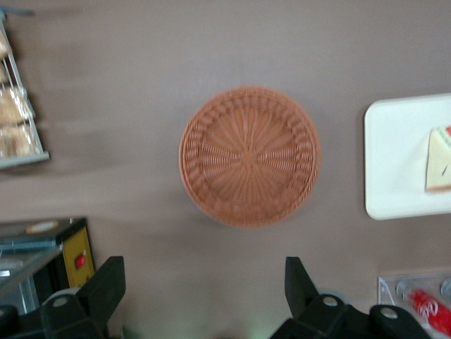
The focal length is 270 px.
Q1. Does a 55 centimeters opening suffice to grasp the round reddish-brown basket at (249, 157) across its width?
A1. yes

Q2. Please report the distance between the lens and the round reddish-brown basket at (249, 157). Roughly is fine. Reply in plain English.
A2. The distance from the camera to the round reddish-brown basket at (249, 157) is 61 centimeters.

